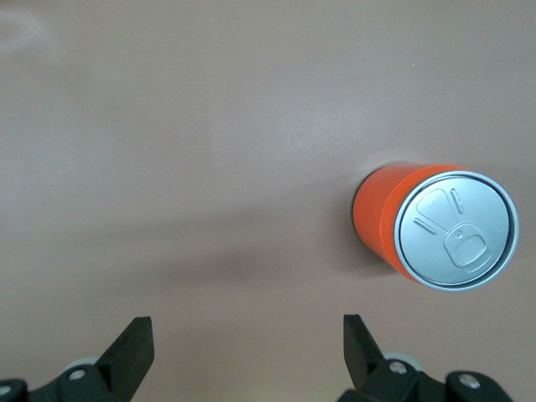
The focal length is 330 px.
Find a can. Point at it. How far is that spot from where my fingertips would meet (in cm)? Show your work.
Where the fingertips would meet: pixel (248, 320), depth: about 16.4 cm
Can: pixel (441, 222), depth: about 42.9 cm
Ahead = object depth - fingertip depth = 42.9 - 16.4 = 26.5 cm
Right of the fingertips: about 23.9 cm
Down from the fingertips: about -3.3 cm
Total distance = sqrt(ahead^2 + right^2 + down^2) = sqrt(26.5^2 + 23.9^2 + (-3.3)^2) = 35.8 cm
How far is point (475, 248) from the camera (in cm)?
43.3
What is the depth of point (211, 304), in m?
0.661
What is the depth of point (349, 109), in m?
0.608
